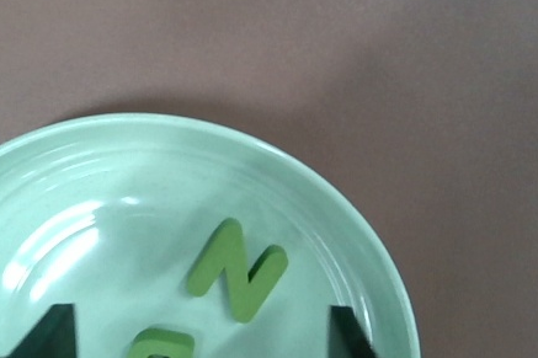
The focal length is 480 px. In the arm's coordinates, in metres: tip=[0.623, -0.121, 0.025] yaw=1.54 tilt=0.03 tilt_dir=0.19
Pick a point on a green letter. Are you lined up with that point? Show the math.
Green letter: at (223, 252)
Spot straight below the gripper: (205, 304)
Offset right in the image ≈ 0.007 m
Offset up in the image ≈ 0.023 m
Image right, in the arm's axes = (cos(yaw), sin(yaw)) = (cos(1.54), sin(1.54)) = (0.031, 1.000)
Image up, in the arm's axes = (-sin(yaw), cos(yaw)) = (-1.000, 0.031)
Move = offset right · image right + offset up · image up = 0.007 · (0.031, 1.000) + 0.023 · (-1.000, 0.031) = (-0.023, 0.008) m
Target = tip + move = (0.623, -0.121) + (-0.023, 0.008) = (0.600, -0.113) m
Distance to move = √((-0.023)² + 0.008²) = 0.024 m
Lined up (within 0.02 m)? 0.024 ≥ 0.02, so no
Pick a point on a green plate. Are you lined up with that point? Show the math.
Green plate: at (92, 213)
Spot straight below the gripper: (205, 304)
Offset right in the image ≈ -0.042 m
Offset up in the image ≈ 0.039 m
Image right, in the arm's axes = (cos(yaw), sin(yaw)) = (cos(1.54), sin(1.54)) = (0.031, 1.000)
Image up, in the arm's axes = (-sin(yaw), cos(yaw)) = (-1.000, 0.031)
Move = offset right · image right + offset up · image up = -0.042 · (0.031, 1.000) + 0.039 · (-1.000, 0.031) = (-0.040, -0.041) m
Target = tip + move = (0.623, -0.121) + (-0.040, -0.041) = (0.583, -0.162) m
Distance to move = √((-0.040)² + (-0.041)²) = 0.057 m
Lined up (within 0.02 m)? 0.057 ≥ 0.02, so no
